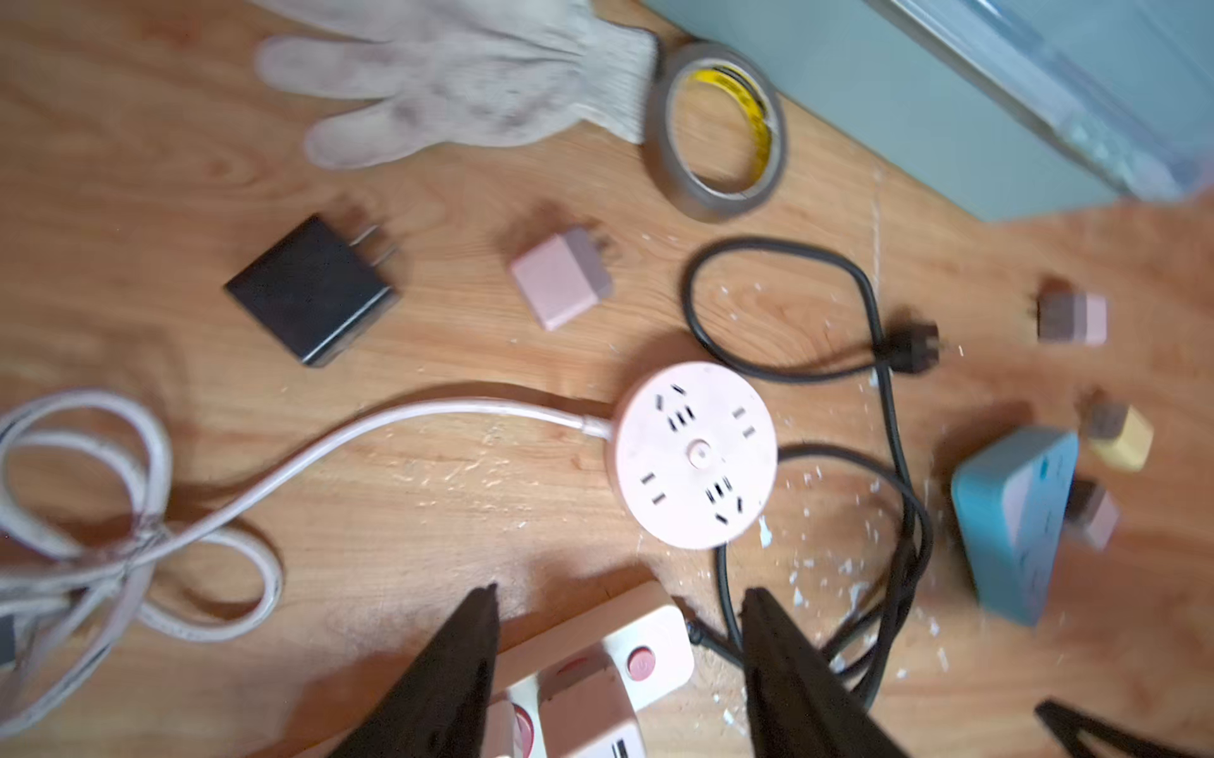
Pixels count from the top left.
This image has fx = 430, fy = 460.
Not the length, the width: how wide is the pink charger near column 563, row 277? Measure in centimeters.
roughly 4.6 cm
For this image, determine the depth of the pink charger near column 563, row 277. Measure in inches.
roughly 9.0 in
